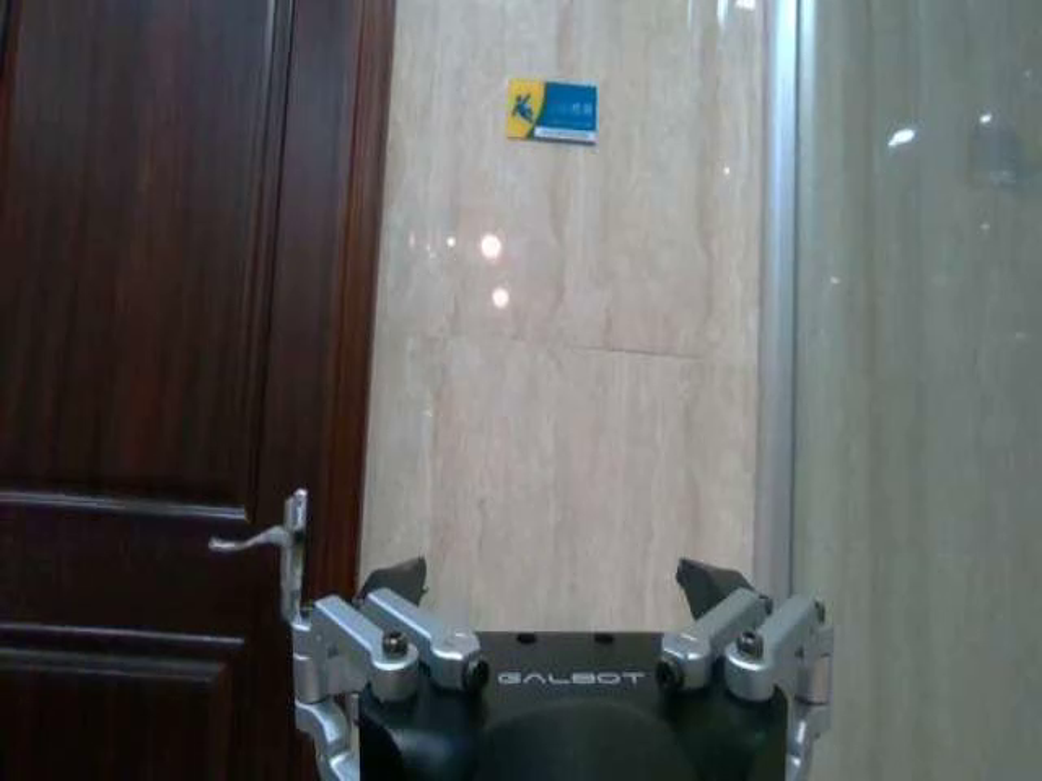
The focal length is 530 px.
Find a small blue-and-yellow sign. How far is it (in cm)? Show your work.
Pixel: (544, 109)
Endpoints: (508, 107), (596, 115)
Apparent span = sqrt((596 - 508)^2 + (115 - 107)^2) = 88 px
Real span: about 11.9 cm
Distance from the camera = focal length * real span / apparent span = 530 * 11.9 / 88 = 71.7 cm
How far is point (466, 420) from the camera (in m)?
0.681
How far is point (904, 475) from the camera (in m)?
0.649
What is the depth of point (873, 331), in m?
0.663
